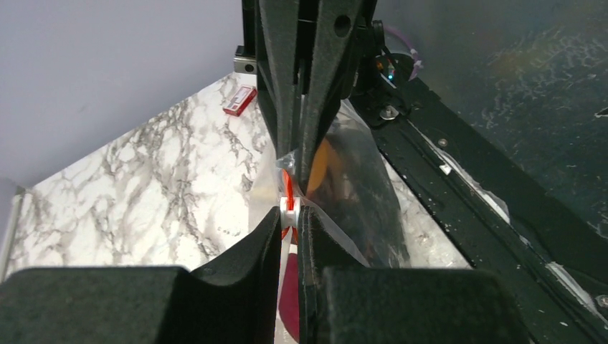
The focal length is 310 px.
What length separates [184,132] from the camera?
2.102 feet

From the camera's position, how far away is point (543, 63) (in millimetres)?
456

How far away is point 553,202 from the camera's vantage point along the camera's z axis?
1.159ft

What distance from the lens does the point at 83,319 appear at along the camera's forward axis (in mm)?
30

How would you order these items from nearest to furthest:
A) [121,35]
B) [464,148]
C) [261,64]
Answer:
[261,64] → [464,148] → [121,35]

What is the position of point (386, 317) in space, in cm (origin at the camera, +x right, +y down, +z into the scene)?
(0.8, 1.4, 3.0)

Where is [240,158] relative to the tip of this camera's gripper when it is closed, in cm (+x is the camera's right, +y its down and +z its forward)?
(-11.0, -4.9, 40.1)

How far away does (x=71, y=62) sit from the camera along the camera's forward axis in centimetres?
60.9

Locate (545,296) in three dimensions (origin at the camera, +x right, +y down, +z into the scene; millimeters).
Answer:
(243, 123, 313)

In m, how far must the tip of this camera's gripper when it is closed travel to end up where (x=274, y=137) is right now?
0.049

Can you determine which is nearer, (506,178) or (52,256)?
(506,178)

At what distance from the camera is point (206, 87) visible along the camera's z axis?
27.74 inches

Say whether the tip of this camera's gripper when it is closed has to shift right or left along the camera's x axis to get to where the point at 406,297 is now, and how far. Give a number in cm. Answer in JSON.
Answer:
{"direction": "right", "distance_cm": 1.8}

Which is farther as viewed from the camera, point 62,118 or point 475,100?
point 62,118

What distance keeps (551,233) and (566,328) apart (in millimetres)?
95

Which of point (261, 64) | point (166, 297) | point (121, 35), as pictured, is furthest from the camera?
point (121, 35)

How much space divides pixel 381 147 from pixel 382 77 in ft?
0.476

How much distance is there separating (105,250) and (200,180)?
20.3cm

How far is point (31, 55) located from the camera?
1.893 ft

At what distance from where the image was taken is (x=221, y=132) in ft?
1.976

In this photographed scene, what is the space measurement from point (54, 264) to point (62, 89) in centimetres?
35.2

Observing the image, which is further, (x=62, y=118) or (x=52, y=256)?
(x=62, y=118)

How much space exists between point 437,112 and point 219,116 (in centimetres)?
40.9

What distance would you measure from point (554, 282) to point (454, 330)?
386mm

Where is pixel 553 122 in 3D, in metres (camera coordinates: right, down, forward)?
(0.325, -0.071, 0.405)

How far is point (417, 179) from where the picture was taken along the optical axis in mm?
424

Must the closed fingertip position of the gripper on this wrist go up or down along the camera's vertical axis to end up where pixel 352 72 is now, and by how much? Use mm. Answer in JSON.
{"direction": "up", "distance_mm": 82}
